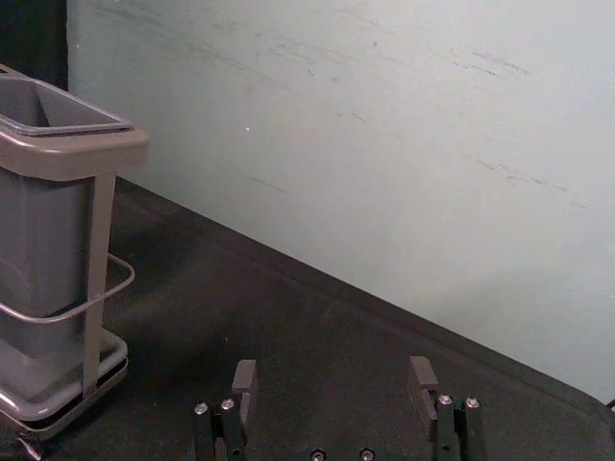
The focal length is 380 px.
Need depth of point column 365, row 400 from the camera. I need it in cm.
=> Around 28.8 centimetres.
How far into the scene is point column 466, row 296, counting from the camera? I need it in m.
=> Around 0.703 metres.
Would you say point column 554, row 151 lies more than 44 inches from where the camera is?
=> No.
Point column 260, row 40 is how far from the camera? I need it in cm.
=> Around 66.1 centimetres.
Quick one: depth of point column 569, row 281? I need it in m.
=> Around 0.636 metres.
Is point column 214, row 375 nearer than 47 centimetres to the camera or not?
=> Yes.
